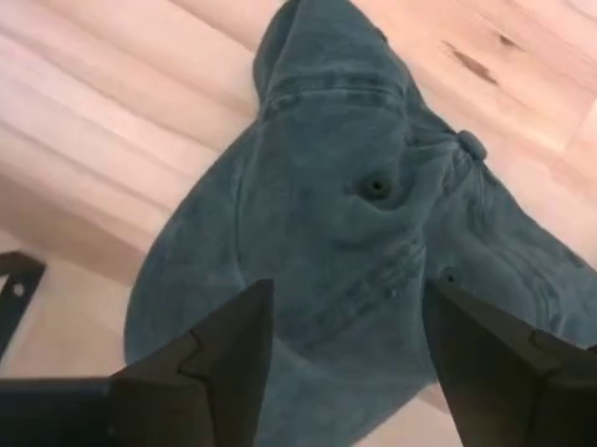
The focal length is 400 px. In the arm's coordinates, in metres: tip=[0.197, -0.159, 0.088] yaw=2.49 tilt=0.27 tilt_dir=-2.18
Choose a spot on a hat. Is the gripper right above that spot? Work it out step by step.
Hat: pixel (351, 205)
Spot straight below the gripper: (341, 258)
Error right in the image ≈ 0.004 m
Error up in the image ≈ 0.022 m
Image right, in the arm's axes = (cos(yaw), sin(yaw)) = (cos(2.49), sin(2.49)) = (-0.795, 0.606)
Image up, in the arm's axes = (-sin(yaw), cos(yaw)) = (-0.606, -0.795)
Move = error right × image right + error up × image up = 0.004 × (-0.795, 0.606) + 0.022 × (-0.606, -0.795) = (-0.017, -0.015) m
Goal = tip + move = (0.197, -0.159) + (-0.017, -0.015) = (0.180, -0.174) m
Length of the move = √((-0.017)² + (-0.015)²) = 0.023 m
Lined up (within 0.02 m)? 0.023 ≥ 0.02, so no
